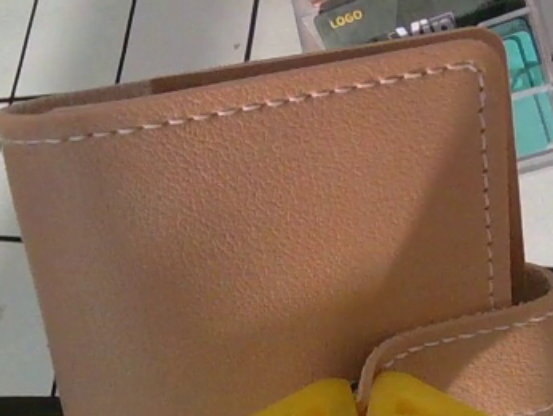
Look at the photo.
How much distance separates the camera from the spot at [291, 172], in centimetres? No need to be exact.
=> 8 cm
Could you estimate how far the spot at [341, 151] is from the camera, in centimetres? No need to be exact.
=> 8 cm
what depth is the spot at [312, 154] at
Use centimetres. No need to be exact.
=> 8 cm
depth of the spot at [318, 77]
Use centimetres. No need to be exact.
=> 8 cm
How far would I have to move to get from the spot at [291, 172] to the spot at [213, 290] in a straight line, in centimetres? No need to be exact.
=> 2 cm
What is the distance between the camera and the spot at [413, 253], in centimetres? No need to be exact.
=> 9 cm
